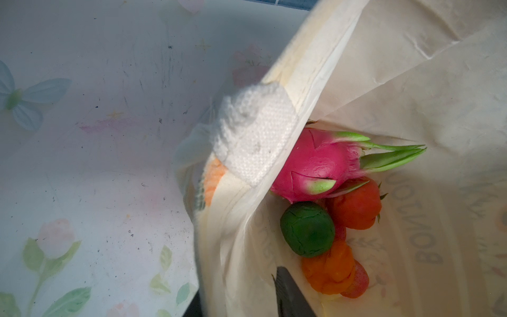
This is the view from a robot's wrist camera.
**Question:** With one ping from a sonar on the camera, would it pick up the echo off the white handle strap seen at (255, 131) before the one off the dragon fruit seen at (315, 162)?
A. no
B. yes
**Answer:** B

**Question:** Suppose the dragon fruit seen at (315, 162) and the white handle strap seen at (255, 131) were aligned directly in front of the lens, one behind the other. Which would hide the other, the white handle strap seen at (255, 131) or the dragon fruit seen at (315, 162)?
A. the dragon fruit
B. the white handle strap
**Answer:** B

